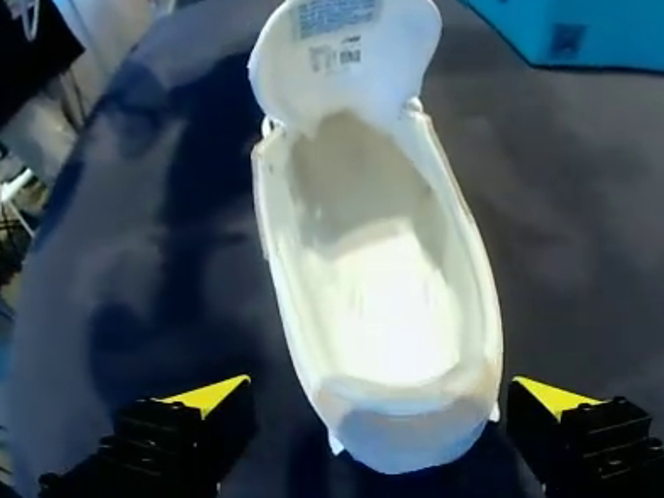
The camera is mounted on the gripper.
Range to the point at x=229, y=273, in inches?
Roughly 10.0 inches.
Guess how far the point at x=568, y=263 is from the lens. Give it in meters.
Roughly 0.203 meters from the viewpoint.
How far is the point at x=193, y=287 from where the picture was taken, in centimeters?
Close to 25.4 centimeters.
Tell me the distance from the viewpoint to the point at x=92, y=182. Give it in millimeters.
Approximately 363 millimeters.
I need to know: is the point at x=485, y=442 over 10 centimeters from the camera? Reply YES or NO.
YES
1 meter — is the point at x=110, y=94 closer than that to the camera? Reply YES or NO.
YES
